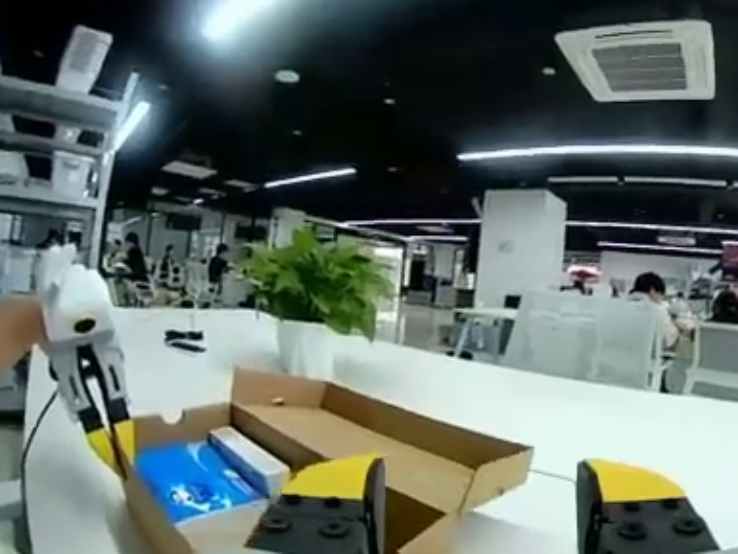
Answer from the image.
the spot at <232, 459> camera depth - 0.361 meters
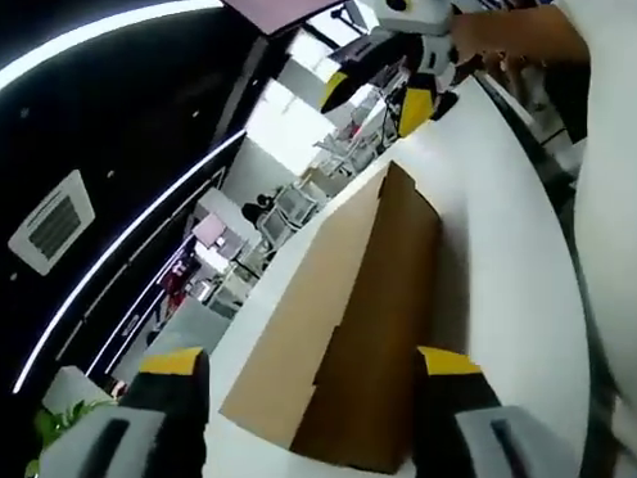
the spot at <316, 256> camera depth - 0.319 meters
